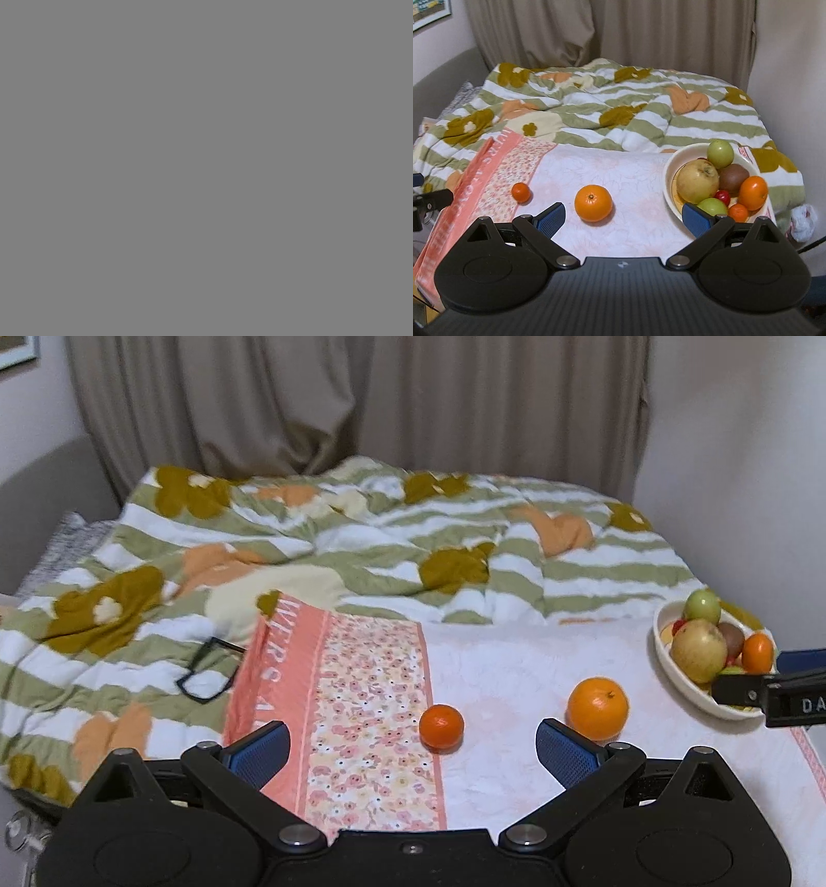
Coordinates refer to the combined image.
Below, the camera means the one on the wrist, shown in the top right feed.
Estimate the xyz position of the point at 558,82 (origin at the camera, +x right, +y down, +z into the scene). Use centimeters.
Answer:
(-36.5, -43.8, 99.4)

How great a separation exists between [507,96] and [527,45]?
0.53m

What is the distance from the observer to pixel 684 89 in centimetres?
96.5

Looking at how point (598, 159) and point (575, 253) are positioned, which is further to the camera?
point (598, 159)

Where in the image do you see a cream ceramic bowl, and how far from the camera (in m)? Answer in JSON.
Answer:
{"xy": [668, 168], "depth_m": 0.325}

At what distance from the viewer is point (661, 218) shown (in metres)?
0.29

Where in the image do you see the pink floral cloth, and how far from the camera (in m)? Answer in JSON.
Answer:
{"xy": [498, 165], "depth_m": 0.388}

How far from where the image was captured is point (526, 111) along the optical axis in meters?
0.83

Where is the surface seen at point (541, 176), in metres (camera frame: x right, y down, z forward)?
(-0.162, 0.035, 0.364)

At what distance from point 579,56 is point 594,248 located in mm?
1295

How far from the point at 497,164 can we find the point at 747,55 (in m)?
1.45

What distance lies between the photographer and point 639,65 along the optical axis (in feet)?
4.31

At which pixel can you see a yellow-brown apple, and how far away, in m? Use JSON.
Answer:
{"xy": [697, 180], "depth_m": 0.269}

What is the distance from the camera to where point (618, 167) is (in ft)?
1.23

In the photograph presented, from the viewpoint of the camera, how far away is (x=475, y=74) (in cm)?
112.4

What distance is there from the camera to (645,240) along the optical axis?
0.27 m

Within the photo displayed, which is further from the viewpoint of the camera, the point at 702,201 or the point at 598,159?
the point at 598,159

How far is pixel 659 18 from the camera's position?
3.327ft

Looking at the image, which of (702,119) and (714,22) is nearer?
(702,119)

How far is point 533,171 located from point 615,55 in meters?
1.19
